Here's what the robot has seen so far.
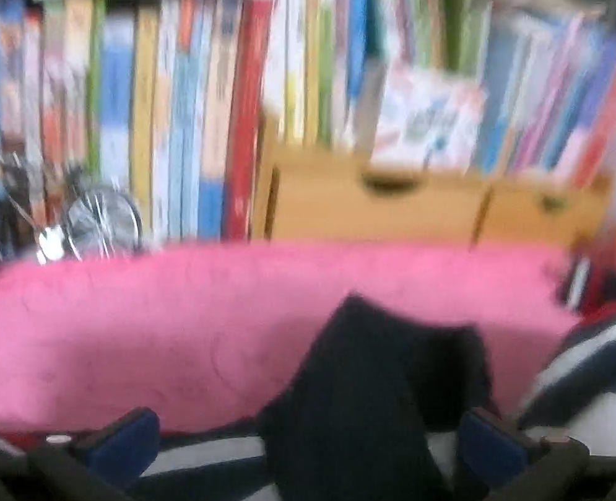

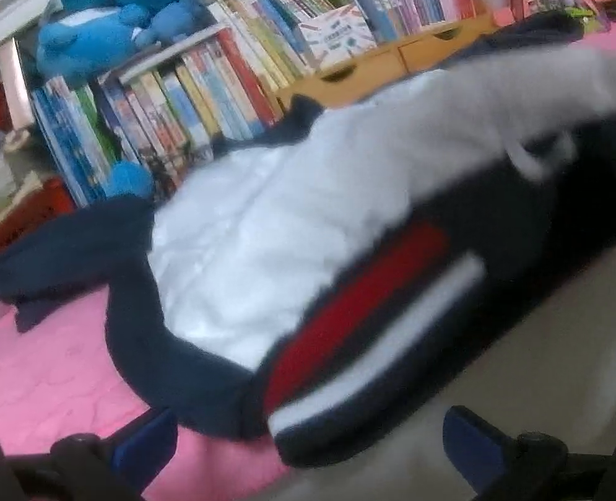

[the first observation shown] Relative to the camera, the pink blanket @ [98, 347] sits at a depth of 26.3 cm.
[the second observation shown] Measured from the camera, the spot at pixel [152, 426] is 10.9 cm away.
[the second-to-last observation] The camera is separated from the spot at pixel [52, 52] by 30.3 cm.
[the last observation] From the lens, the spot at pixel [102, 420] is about 19.3 cm away.
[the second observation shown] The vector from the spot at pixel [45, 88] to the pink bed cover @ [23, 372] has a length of 50.6 cm.
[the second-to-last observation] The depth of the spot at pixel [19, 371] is 22.8 cm.
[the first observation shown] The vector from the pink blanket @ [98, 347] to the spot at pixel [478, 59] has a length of 46.8 cm.
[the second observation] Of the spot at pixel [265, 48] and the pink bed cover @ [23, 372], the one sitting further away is the spot at pixel [265, 48].
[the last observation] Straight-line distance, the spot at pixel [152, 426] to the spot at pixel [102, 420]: 10.8 cm.
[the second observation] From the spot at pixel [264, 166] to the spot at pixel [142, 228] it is 15.4 cm.
